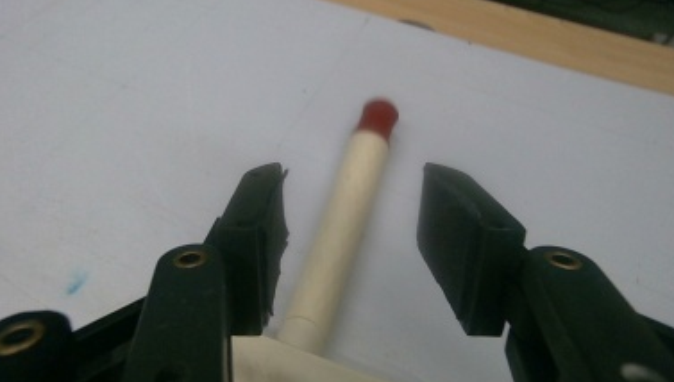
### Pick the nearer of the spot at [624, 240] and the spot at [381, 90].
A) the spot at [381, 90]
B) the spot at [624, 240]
B)

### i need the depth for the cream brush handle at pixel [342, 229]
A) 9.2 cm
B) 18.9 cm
B)

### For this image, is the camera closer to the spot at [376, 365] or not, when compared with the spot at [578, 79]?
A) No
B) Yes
B)

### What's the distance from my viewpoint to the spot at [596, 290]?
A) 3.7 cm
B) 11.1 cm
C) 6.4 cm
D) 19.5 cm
C)

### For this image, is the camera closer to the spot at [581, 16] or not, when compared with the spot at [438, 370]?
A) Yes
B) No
B)

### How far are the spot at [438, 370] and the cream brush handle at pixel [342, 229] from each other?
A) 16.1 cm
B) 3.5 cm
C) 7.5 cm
C)

